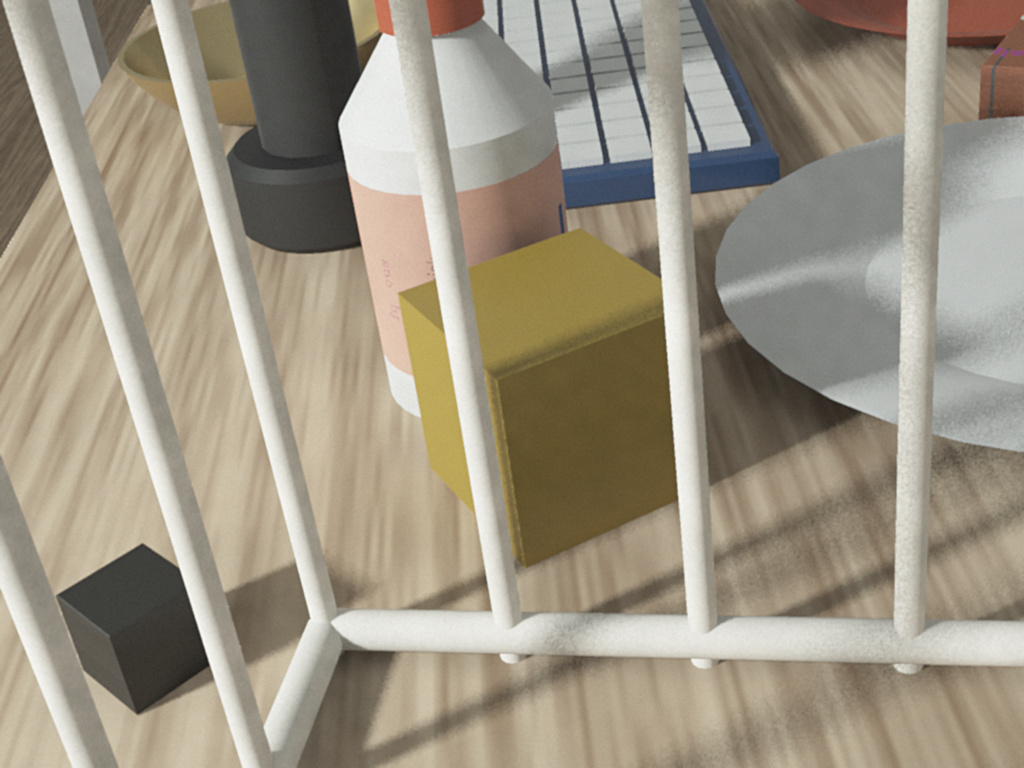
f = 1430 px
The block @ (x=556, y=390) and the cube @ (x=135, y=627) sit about 0.11 m from each other.
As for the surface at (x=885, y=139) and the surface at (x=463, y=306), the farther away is the surface at (x=885, y=139).
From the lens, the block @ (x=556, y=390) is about 0.35 m away.
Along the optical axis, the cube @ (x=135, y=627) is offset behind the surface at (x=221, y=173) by 0.05 m.
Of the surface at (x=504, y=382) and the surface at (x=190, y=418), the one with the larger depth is the surface at (x=190, y=418).
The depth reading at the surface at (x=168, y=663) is 0.34 m.
